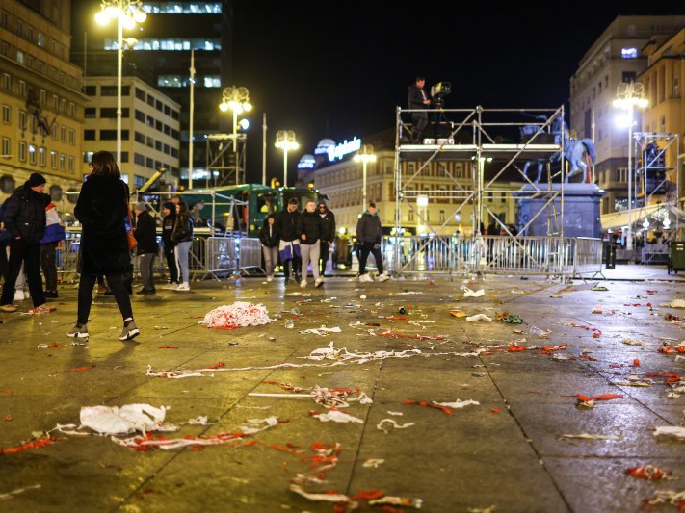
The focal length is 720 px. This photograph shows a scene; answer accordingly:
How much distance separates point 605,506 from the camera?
2.73 m

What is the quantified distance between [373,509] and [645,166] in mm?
72991

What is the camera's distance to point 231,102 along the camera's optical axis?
35797 mm

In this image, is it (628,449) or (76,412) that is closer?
(628,449)

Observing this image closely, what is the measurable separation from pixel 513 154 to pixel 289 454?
20325 mm

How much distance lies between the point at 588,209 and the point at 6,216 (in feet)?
69.2

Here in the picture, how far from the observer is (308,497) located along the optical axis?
281 cm

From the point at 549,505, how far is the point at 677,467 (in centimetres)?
85

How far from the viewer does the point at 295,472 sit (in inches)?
123

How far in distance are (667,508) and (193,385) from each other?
321 centimetres

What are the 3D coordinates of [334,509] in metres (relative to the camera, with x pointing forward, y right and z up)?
(2.71, -0.03, -0.95)

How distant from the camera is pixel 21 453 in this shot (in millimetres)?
3380

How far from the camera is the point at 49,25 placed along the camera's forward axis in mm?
68386

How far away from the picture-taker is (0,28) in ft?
198

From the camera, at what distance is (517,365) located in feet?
19.5

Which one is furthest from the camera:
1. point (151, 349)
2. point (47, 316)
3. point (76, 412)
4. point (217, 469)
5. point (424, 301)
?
point (424, 301)

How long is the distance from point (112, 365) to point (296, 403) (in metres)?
2.14

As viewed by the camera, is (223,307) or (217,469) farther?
(223,307)

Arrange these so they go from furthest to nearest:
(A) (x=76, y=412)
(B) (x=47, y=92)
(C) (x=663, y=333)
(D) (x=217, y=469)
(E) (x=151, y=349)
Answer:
(B) (x=47, y=92) → (C) (x=663, y=333) → (E) (x=151, y=349) → (A) (x=76, y=412) → (D) (x=217, y=469)

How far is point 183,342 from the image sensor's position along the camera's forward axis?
23.9 feet

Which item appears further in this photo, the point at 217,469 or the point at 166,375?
the point at 166,375

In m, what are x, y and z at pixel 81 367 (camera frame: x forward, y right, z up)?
(5.74, -2.08, -0.88)

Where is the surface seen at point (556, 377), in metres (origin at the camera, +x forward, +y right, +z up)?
(5.36, 1.58, -0.90)
